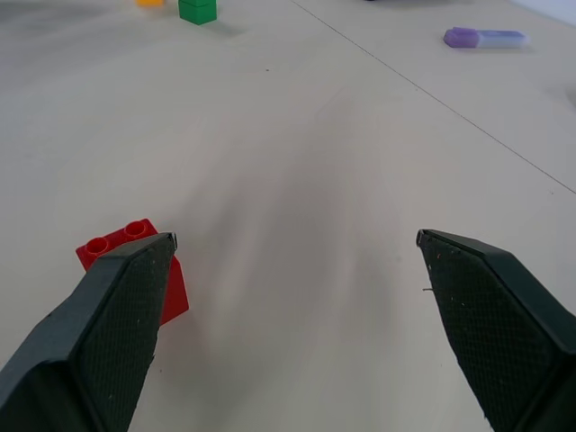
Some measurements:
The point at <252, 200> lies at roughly 226 mm from the camera.
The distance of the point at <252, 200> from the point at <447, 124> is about 202 mm.
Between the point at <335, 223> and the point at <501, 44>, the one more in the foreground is the point at <335, 223>.
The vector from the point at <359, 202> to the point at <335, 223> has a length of 26 mm.
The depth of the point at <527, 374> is 61 mm.
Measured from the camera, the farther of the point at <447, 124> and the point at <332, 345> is the point at <447, 124>.
